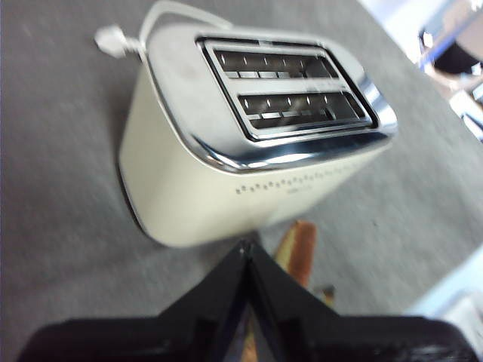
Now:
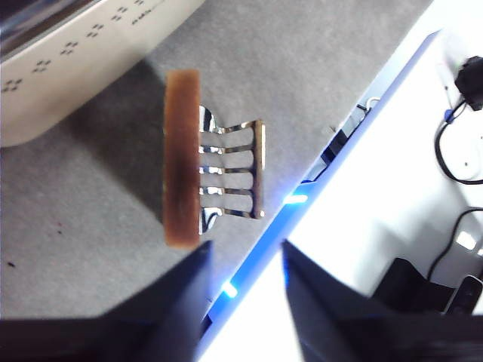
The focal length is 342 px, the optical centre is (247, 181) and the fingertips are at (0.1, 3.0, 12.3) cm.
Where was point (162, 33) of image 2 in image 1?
[283, 215]
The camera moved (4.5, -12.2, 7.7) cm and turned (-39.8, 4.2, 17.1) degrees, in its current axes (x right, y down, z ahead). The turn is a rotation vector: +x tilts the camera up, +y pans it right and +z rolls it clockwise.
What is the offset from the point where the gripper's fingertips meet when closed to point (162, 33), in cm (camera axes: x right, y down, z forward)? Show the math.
Same point in image 1: (283, 215)
Lens distortion: small
Without the rotation = (283, 215) rotated by (39.8, -4.2, -17.1) degrees = (230, -58)
Disparity in y = -58 − 33 = -91 px
Pixels from centre = -58 − 181 = -239 px
Depth = (focal length × move down − pixels from centre × move ahead) ÷ disparity = (342 × (-12.2) − (-239) × 7.7) ÷ (-91) = (-4172.4 − (-1840.3)) ÷ (-91) = -2332.1 ÷ (-91) = 25.6 cm
Right of the camera = (x − centre x) × depth ÷ focal length = (162 − 247) × 25.6 ÷ 342 = -6.4 cm
Down from the camera = (y − centre y) × depth ÷ focal length = (33 − 181) × 25.6 ÷ 342 = -11.1 cm
From the fingertips = (right, down, depth) − fingertips = (-6.4, -11.1, 25.6) − (0.1, 3.0, 12.3) = (-6.5, -14.1, 13.3) cm
Would closing now pinch that exact spot? no
